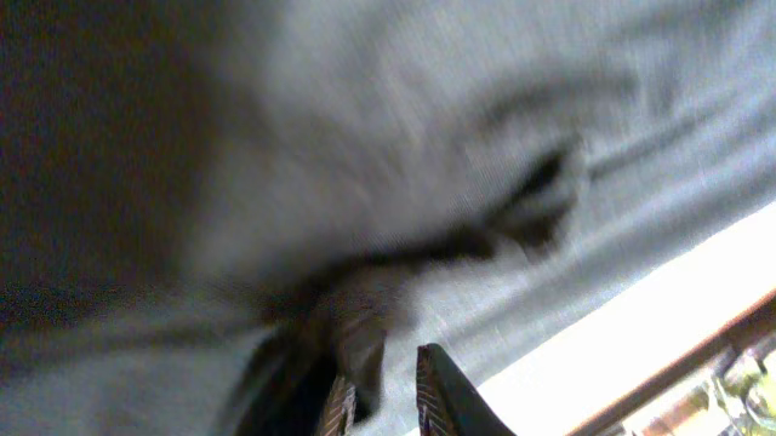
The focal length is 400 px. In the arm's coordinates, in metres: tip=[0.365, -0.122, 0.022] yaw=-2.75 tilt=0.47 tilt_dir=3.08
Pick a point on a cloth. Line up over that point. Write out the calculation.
Cloth: at (486, 79)
Going straight down, the gripper lands at: (364, 314)
Error right in the image ≈ 0.032 m
Error up in the image ≈ 0.057 m
Image right, in the arm's axes = (cos(yaw), sin(yaw)) = (cos(-2.75), sin(-2.75)) = (-0.924, -0.382)
Image up, in the arm's axes = (-sin(yaw), cos(yaw)) = (0.382, -0.924)
Move = error right × image right + error up × image up = 0.032 × (-0.924, -0.382) + 0.057 × (0.382, -0.924) = (-0.008, -0.065) m
New position = tip + move = (0.365, -0.122) + (-0.008, -0.065) = (0.357, -0.187) m
Length of the move = √((-0.008)² + (-0.065)²) = 0.065 m
Lined up before moving (within 0.02 m)? 0.065 ≥ 0.02, so no
